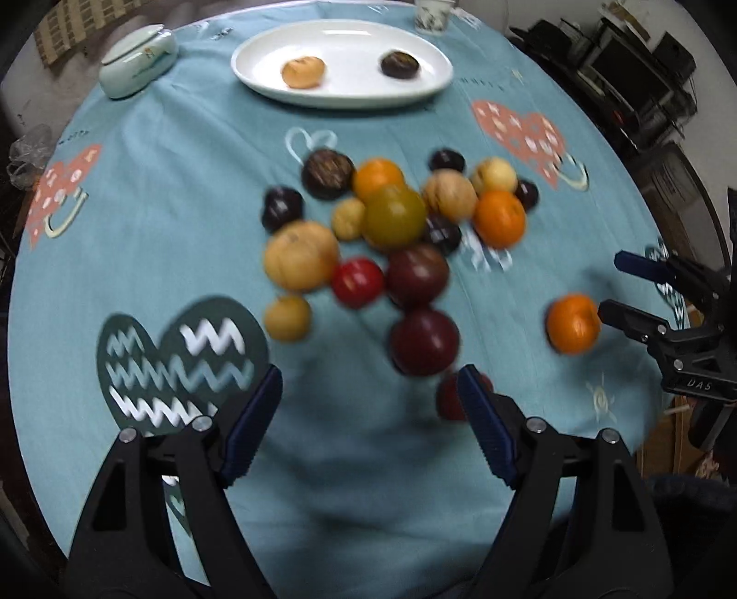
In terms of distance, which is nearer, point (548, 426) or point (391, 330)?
point (548, 426)

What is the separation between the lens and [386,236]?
0.512 feet

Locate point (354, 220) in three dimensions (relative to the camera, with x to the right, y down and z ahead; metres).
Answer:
(-0.009, -0.045, 0.174)

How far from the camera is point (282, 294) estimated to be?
0.171 meters

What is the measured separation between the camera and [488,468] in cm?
15.0

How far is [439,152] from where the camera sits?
205 millimetres

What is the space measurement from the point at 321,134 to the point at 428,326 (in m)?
0.182

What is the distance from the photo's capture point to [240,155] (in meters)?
0.197

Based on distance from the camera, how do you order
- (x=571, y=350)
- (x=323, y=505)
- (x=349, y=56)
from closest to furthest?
1. (x=323, y=505)
2. (x=571, y=350)
3. (x=349, y=56)

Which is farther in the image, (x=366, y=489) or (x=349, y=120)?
(x=349, y=120)

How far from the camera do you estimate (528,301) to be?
0.195 metres

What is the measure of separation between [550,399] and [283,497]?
19.7 centimetres

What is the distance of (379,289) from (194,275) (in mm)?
124

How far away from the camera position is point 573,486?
14.7 centimetres

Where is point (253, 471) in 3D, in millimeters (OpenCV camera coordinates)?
(-68, 106, 132)

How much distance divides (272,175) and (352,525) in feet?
0.816

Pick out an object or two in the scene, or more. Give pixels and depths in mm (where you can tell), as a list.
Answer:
- loose orange [573, 324]: 162 mm
- tan fruit [302, 72]: 208 mm
- paper cup [432, 16]
- white plate [349, 94]: 193 mm
- lidded ceramic bowl [138, 62]
- dark red fruit [424, 340]: 140 mm

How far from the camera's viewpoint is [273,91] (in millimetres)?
191
